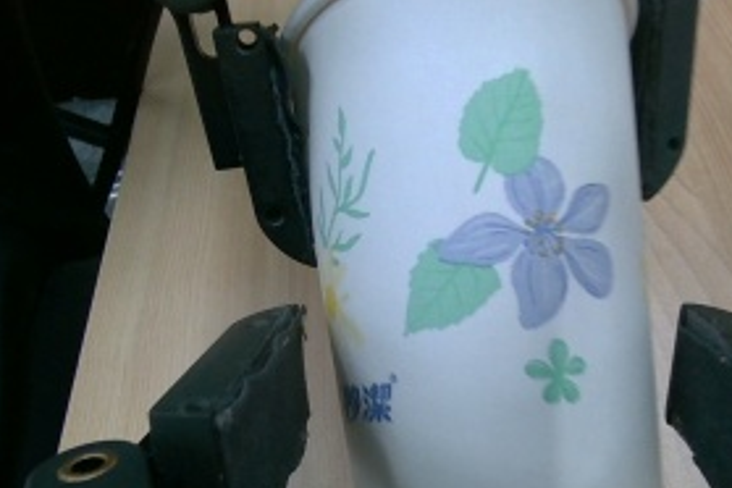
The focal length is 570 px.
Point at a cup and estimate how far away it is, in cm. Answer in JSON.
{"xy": [465, 98], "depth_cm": 8.0}
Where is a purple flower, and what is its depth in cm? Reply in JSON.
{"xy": [557, 253], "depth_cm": 8.1}
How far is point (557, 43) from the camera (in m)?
0.081
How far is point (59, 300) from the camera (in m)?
0.314
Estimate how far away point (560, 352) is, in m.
0.081
